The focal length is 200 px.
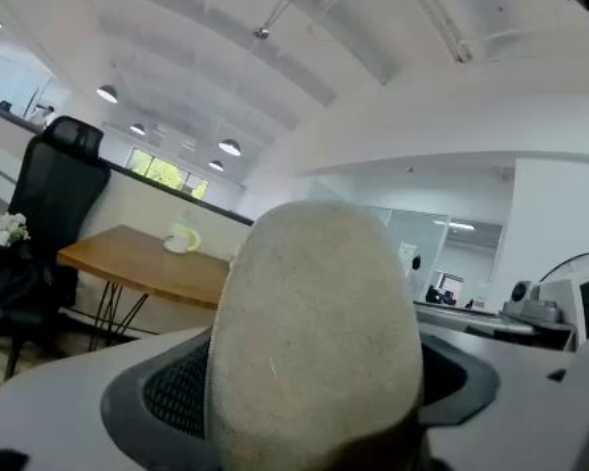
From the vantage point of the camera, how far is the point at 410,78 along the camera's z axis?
1860mm

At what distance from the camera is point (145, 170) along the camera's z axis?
504.7 cm

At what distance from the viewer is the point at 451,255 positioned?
11.889 feet

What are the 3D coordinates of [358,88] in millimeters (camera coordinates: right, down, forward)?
(1039, -2463, 2764)

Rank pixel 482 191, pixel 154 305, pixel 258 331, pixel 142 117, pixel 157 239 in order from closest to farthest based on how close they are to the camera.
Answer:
pixel 258 331 → pixel 154 305 → pixel 157 239 → pixel 482 191 → pixel 142 117

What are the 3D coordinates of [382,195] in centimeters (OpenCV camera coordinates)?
(185.8, -84.1, 393.8)

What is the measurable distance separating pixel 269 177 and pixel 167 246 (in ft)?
13.55

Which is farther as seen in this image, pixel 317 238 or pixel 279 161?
pixel 279 161

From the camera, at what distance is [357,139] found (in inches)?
95.25

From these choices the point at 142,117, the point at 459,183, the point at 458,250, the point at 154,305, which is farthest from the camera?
the point at 142,117

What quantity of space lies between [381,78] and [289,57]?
1.60 metres

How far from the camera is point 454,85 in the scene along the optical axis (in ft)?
4.41

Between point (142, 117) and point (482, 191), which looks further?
point (142, 117)

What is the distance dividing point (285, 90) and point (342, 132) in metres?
1.71

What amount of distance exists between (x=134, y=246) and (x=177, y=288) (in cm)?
35.9

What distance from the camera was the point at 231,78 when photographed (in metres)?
3.39

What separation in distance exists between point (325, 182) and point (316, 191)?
31.3 centimetres

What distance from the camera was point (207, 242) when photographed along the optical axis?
1.16 m

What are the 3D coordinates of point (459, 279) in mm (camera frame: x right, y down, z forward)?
(3396, 944, 3343)

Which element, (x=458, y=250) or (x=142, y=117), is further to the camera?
(x=142, y=117)

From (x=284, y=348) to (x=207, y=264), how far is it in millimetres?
1032

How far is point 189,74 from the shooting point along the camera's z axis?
134.29 inches

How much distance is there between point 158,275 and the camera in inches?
25.67
